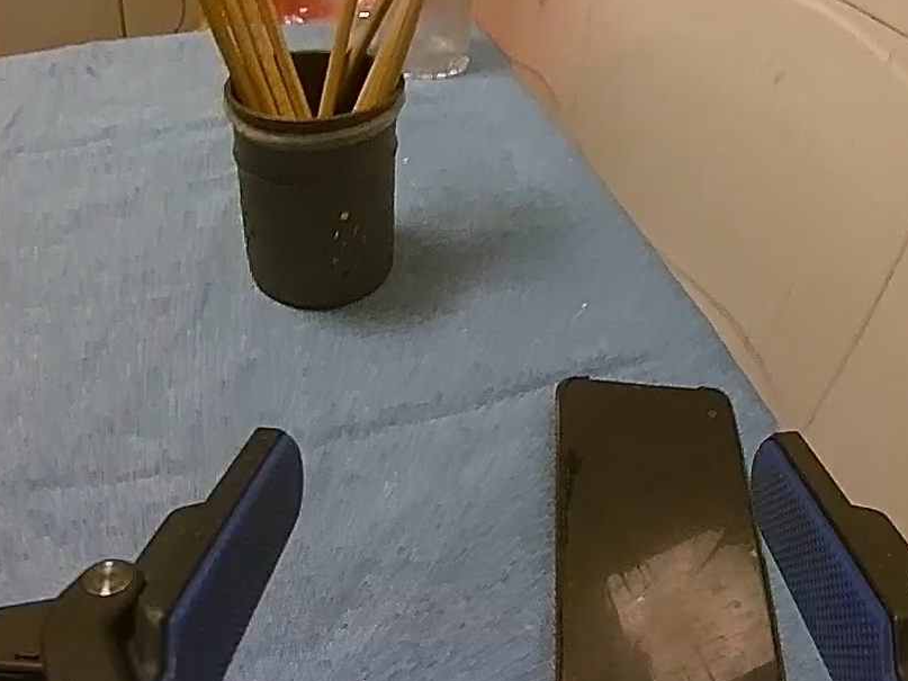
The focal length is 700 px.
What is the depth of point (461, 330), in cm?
31.7
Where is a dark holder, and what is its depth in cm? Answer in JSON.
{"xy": [318, 182], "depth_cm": 27.5}
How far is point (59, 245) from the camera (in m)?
0.322
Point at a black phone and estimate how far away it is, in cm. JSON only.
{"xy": [668, 675], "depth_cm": 18.6}
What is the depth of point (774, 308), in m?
0.446
